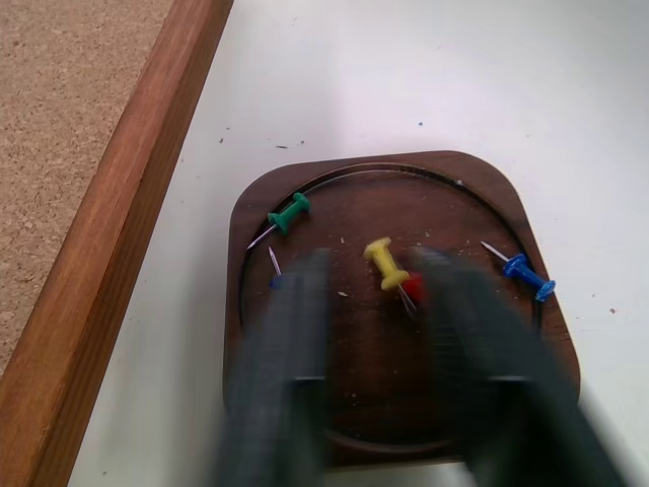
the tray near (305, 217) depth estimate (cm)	12.2
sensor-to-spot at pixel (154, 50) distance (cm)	16.3
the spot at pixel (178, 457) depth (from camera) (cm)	10.0
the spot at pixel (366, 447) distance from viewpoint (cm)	8.4
